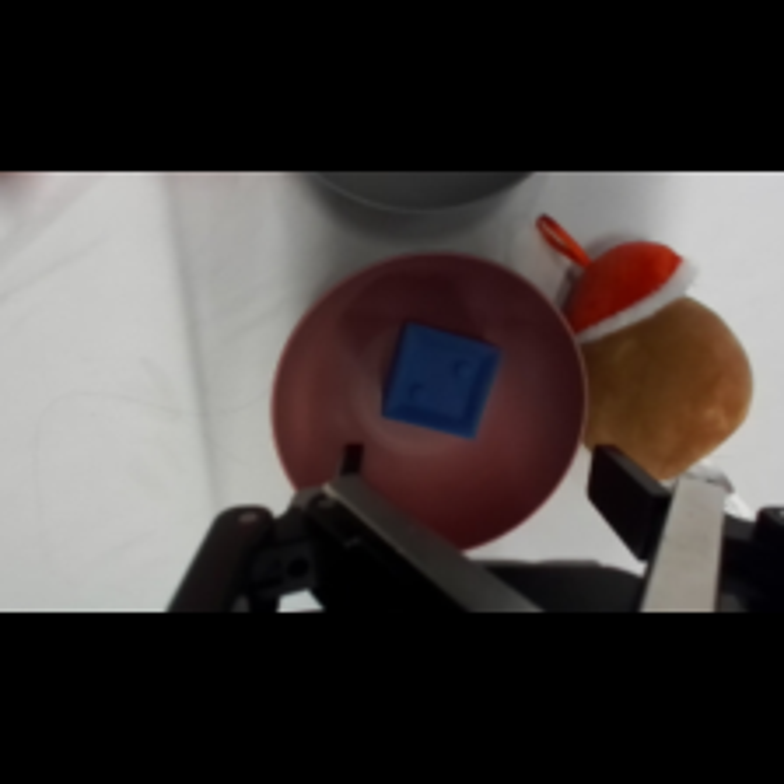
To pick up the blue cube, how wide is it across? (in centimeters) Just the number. 6
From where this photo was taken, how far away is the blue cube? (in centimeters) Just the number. 25
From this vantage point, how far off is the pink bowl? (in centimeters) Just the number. 25
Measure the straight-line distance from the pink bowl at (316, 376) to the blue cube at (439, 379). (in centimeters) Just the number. 7
